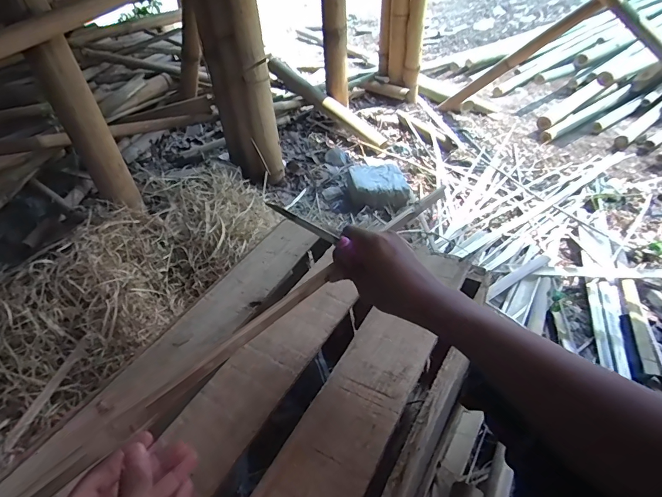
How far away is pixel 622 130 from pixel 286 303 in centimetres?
218.9

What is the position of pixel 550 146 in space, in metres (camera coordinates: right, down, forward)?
(0.965, -0.448, 1.751)

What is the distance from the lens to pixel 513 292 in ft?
3.404

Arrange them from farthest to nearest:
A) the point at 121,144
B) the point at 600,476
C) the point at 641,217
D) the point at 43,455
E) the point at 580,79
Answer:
the point at 580,79
the point at 121,144
the point at 641,217
the point at 43,455
the point at 600,476

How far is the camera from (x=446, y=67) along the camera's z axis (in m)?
2.574

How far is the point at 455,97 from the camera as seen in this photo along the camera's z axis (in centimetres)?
188.0

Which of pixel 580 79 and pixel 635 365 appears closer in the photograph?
pixel 635 365

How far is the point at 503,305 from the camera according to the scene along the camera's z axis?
102.0 cm

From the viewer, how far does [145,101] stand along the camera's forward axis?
5.389 feet

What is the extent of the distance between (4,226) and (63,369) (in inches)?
30.92

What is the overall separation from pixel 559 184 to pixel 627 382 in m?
1.325

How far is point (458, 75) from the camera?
8.253ft

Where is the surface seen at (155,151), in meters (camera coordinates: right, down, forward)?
(-0.772, -0.424, 1.671)

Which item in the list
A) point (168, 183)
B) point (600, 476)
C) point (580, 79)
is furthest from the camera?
point (580, 79)

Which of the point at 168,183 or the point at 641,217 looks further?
the point at 641,217

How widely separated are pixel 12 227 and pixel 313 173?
1087 mm

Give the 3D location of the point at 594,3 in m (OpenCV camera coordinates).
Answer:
(0.830, -0.774, 1.260)

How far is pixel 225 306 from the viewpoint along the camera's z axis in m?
0.561

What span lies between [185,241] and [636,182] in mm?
1635

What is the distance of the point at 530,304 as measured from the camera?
101.0 cm

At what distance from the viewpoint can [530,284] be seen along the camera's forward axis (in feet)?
3.474

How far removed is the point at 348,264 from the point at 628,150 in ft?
5.768

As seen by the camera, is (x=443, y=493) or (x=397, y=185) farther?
(x=397, y=185)
